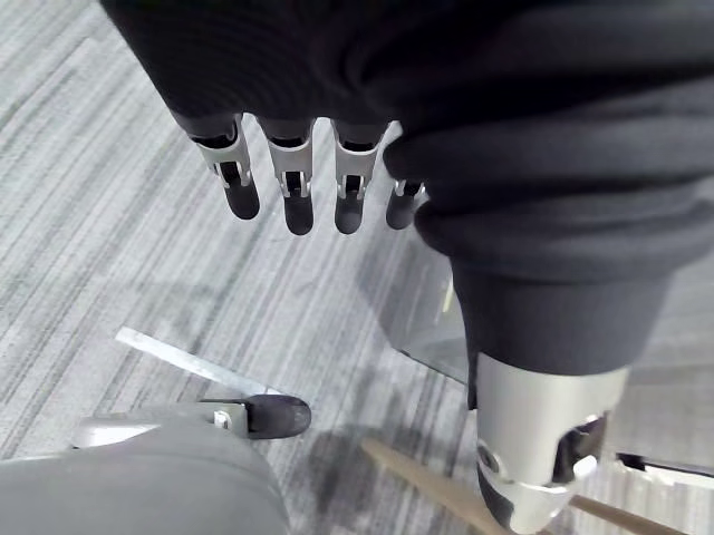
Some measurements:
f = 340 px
**please estimate depth for pixel (404, 514)
A. 361mm
B. 581mm
C. 224mm**
B.

**Estimate the camera's range to pixel (148, 293).
A. 281mm
B. 558mm
C. 1109mm**
B.

**I need the actual distance from pixel (148, 293) to pixel (275, 425), not the on-screen one.
A. 439mm
B. 645mm
C. 947mm
D. 299mm**
D.

